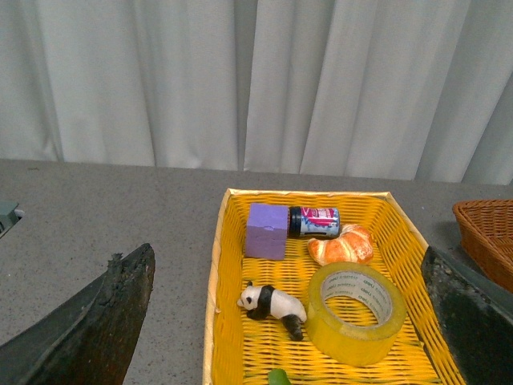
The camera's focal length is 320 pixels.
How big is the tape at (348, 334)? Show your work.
Actual span ≈ 11.7 cm
Edge pixels: (329, 355), (373, 270)
Apparent span = √((373 − 329)² + (355 − 270)²) = 96 px
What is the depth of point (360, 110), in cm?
64.2
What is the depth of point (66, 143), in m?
0.68
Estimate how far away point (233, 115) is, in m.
0.64
